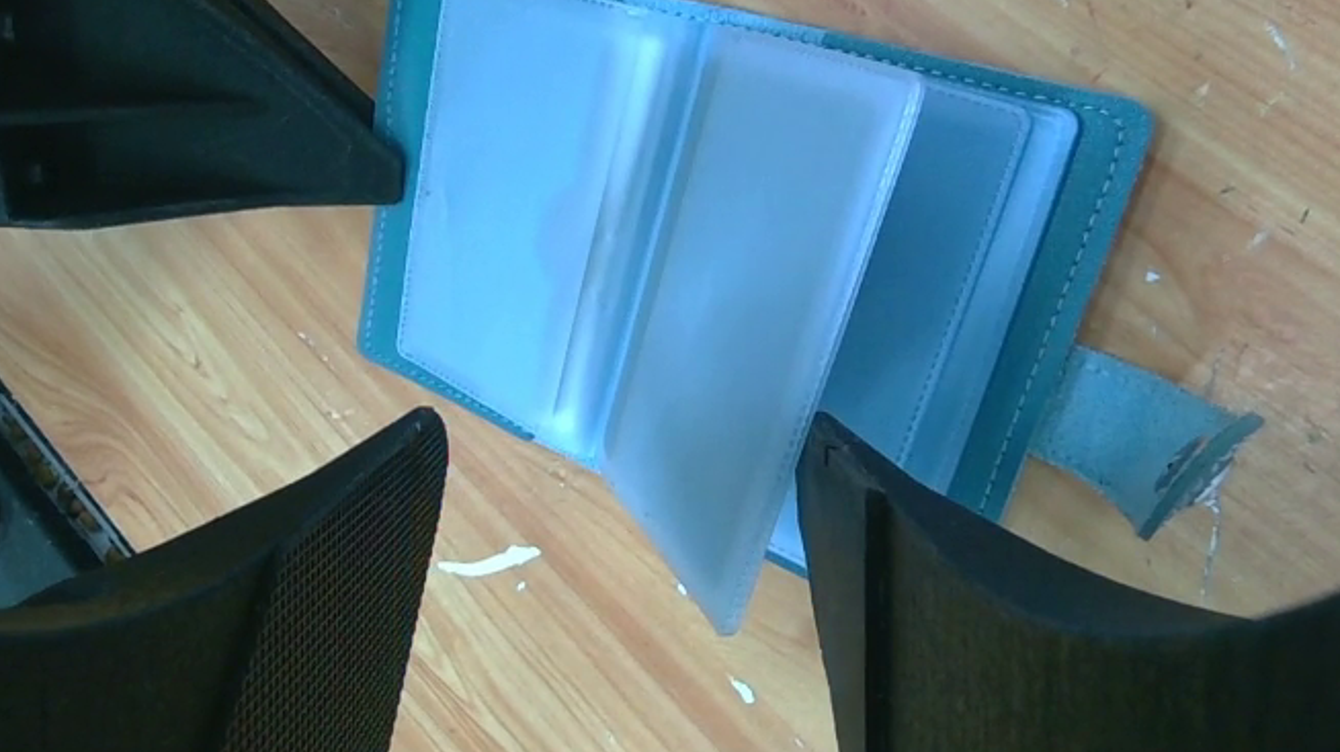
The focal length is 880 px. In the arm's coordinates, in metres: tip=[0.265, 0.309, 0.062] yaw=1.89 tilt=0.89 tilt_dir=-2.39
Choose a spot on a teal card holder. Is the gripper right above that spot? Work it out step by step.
Teal card holder: pixel (750, 220)
Where the gripper would land: (666, 415)
Offset right in the image ≈ 0.019 m
Offset up in the image ≈ 0.036 m
Image right, in the arm's axes = (cos(yaw), sin(yaw)) = (cos(1.89), sin(1.89)) = (-0.314, 0.949)
Image up, in the arm's axes = (-sin(yaw), cos(yaw)) = (-0.949, -0.314)
Move = offset right × image right + offset up × image up = 0.019 × (-0.314, 0.949) + 0.036 × (-0.949, -0.314) = (-0.040, 0.007) m
Goal = tip + move = (0.265, 0.309) + (-0.040, 0.007) = (0.225, 0.316) m
Distance to move = √((-0.040)² + 0.007²) = 0.041 m
Lined up (within 0.02 m)? 0.041 ≥ 0.02, so no
